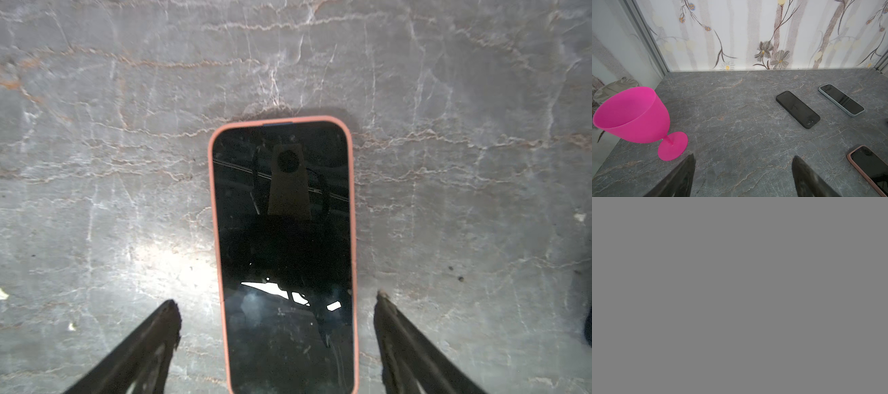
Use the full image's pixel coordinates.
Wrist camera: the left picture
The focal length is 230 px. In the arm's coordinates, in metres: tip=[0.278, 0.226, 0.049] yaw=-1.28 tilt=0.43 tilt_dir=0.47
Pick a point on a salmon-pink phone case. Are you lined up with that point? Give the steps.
Salmon-pink phone case: at (285, 252)
Spot straight below the gripper: (277, 274)
Error right in the picture ≈ 0.006 m
Error up in the picture ≈ 0.012 m
Picture right, in the arm's axes = (cos(yaw), sin(yaw)) = (cos(-1.28), sin(-1.28)) = (0.287, -0.958)
Picture up, in the arm's axes = (-sin(yaw), cos(yaw)) = (0.958, 0.287)
Move = error right × picture right + error up × picture up = 0.006 × (0.287, -0.958) + 0.012 × (0.958, 0.287) = (0.013, -0.002) m
New position = tip + move = (0.278, 0.226) + (0.013, -0.002) = (0.291, 0.224) m
Distance to move = √(0.013² + (-0.002)²) = 0.013 m
Lined up (within 0.02 m)? 0.013 < 0.02, so yes
